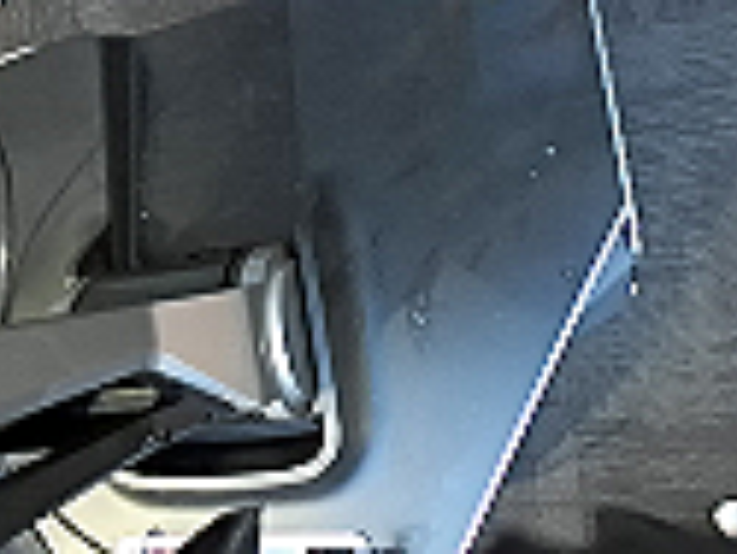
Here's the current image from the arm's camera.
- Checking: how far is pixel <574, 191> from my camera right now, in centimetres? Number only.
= 37.8
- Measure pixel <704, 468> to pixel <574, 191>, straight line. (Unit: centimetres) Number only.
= 48.3
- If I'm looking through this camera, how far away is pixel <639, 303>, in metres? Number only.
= 0.660
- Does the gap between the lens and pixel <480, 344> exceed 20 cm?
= Yes.
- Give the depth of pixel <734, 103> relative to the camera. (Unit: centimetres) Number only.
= 60.6
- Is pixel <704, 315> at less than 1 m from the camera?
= Yes.
